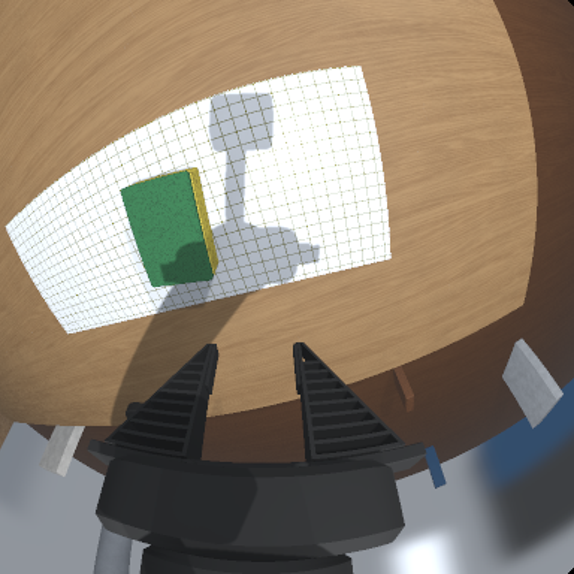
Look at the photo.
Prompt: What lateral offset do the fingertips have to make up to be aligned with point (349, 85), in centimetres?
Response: Estimate: 7.9 cm right.

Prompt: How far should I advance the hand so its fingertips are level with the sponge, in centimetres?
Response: That'd be 11.2 cm.

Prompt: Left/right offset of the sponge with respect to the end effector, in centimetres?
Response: Maybe 7.7 cm left.

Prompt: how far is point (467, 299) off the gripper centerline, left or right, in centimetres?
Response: Around 29.6 cm right.

